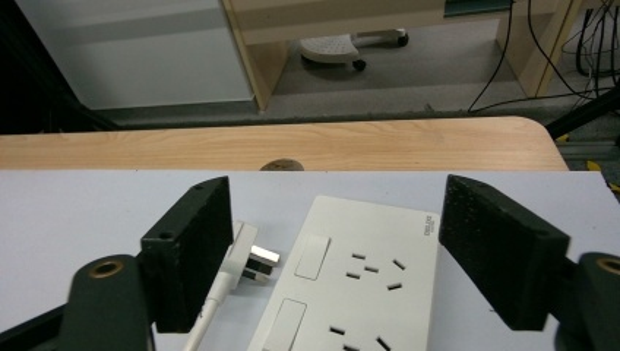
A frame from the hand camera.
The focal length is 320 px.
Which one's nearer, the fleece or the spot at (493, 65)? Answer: I can't tell, because I don't see any fleece.
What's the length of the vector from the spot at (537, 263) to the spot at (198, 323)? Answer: Measured in 3D, the distance from the spot at (537, 263) to the spot at (198, 323) is 16.6 centimetres.
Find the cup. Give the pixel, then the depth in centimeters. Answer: I don't see any cup in this image.
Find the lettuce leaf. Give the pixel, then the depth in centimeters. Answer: I don't see a lettuce leaf.
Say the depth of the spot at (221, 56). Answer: The spot at (221, 56) sits 137.1 centimetres from the camera.
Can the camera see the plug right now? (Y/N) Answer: Y
